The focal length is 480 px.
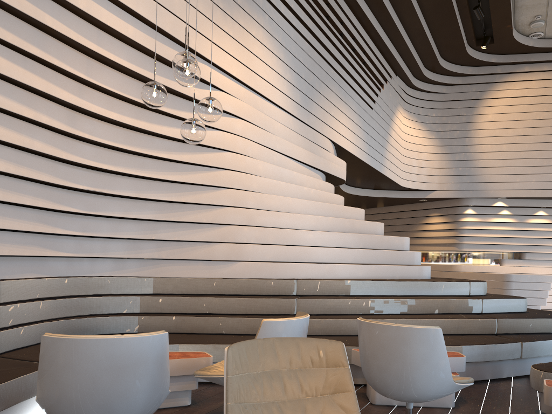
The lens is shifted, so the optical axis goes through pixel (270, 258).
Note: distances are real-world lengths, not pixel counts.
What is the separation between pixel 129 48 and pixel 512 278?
33.7 feet

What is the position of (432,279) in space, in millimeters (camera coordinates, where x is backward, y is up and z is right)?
(-5814, -258, 1983)

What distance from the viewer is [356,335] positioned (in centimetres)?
467

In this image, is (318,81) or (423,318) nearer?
(423,318)

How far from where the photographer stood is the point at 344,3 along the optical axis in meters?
7.47

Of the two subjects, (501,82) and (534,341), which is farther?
(501,82)

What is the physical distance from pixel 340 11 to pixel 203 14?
3.93 m

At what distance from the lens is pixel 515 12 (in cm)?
946

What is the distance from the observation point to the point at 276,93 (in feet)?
17.8

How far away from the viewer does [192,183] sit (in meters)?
4.48

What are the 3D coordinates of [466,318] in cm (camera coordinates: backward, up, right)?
(-494, -63, 204)

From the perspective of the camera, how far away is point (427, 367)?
8.79ft

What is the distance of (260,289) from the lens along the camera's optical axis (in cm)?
480

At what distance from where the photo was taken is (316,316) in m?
4.70

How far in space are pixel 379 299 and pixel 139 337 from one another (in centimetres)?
334

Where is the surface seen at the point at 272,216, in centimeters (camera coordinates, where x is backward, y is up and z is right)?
(-501, 44, 2)

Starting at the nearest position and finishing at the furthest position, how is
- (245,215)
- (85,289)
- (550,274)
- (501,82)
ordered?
1. (85,289)
2. (245,215)
3. (501,82)
4. (550,274)

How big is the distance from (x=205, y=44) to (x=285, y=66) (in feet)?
5.33

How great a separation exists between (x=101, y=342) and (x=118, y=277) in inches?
98.3

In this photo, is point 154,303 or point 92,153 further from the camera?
point 154,303

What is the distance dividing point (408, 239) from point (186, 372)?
3.67m

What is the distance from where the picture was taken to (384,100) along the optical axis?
950 cm

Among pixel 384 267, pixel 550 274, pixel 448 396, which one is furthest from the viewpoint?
pixel 550 274
